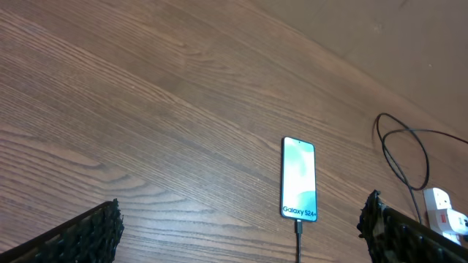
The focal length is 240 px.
**Question:** Is the phone less than 20 centimeters from where the fingers end? Write 1 for yes and 0 for no.
**Answer:** 0

